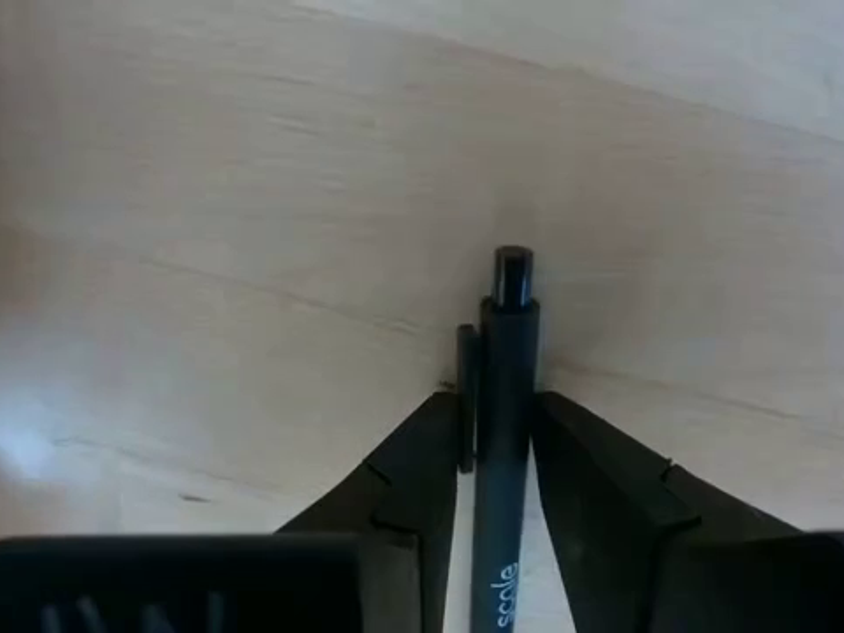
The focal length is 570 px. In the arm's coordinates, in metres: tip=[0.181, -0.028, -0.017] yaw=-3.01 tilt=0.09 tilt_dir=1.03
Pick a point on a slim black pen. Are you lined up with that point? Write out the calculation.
Slim black pen: pixel (505, 442)
Where the gripper would land: (491, 421)
Offset right in the picture ~ 0.003 m
Offset up in the picture ~ 0.001 m
Picture right, in the arm's axes = (cos(yaw), sin(yaw)) = (cos(-3.01), sin(-3.01)) = (-0.991, -0.131)
Picture up, in the arm's axes = (-sin(yaw), cos(yaw)) = (0.131, -0.991)
Move = offset right * picture right + offset up * picture up = 0.003 * (-0.991, -0.131) + 0.001 * (0.131, -0.991) = (-0.003, -0.001) m
Goal = tip + move = (0.181, -0.028) + (-0.003, -0.001) = (0.178, -0.029) m
Length of the move = sqrt((-0.003)**2 + (-0.001)**2) = 0.003 m
Lined up (within 0.02 m)? 0.003 < 0.02, so yes
